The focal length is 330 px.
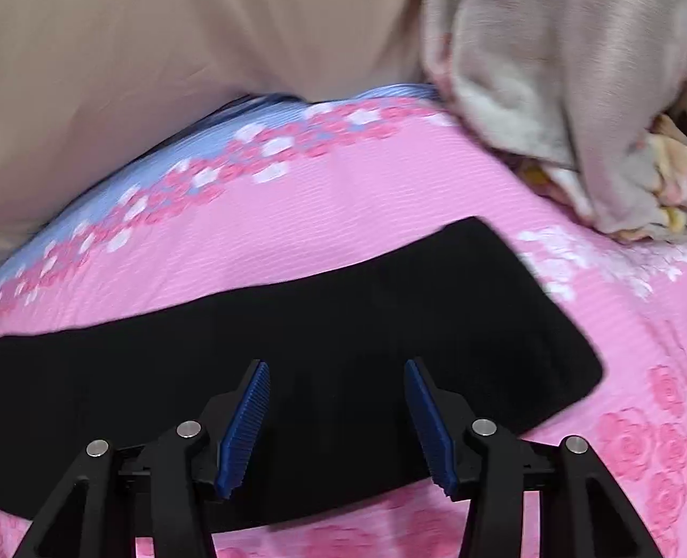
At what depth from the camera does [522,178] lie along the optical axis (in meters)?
0.259

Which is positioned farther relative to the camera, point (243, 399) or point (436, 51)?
point (436, 51)

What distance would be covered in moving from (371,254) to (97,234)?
327 millimetres

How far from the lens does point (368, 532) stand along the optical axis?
4.26 inches

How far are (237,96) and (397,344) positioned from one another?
1.317 feet

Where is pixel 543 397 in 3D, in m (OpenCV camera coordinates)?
(0.092, 0.054, 0.126)

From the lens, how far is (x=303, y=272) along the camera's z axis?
0.688ft

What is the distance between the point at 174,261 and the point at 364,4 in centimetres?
34.2

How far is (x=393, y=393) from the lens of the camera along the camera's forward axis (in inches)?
5.81

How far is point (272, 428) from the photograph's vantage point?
0.145m

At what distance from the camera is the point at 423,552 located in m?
0.098

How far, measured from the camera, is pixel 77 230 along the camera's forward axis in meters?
0.338

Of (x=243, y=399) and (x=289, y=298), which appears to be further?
(x=289, y=298)

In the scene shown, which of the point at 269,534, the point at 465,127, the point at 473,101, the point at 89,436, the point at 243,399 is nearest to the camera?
the point at 243,399

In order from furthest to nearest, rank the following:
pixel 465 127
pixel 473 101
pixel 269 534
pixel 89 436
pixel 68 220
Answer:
1. pixel 68 220
2. pixel 465 127
3. pixel 473 101
4. pixel 89 436
5. pixel 269 534

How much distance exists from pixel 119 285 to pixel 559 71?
0.420 meters

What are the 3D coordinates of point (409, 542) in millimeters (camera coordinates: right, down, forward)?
(28, 108, 102)

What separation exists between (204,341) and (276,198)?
0.455 ft

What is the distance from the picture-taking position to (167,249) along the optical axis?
0.257 meters

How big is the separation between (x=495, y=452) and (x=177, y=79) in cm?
45.0

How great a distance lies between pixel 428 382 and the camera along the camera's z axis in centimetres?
10.0

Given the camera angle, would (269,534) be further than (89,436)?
No

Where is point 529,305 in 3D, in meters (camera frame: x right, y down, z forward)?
(0.100, 0.014, 0.158)
